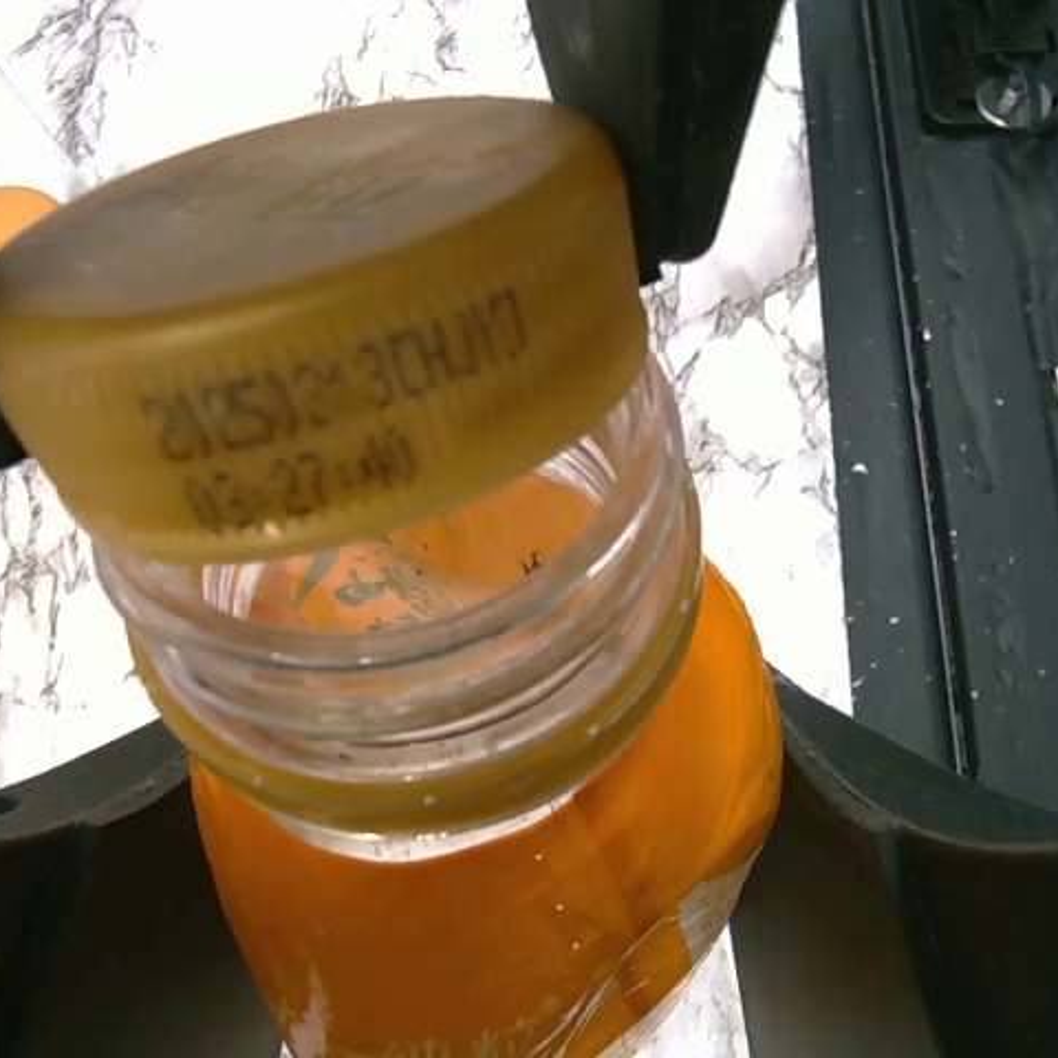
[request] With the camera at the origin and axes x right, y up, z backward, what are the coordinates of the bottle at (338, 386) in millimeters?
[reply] (-10, 7, -40)
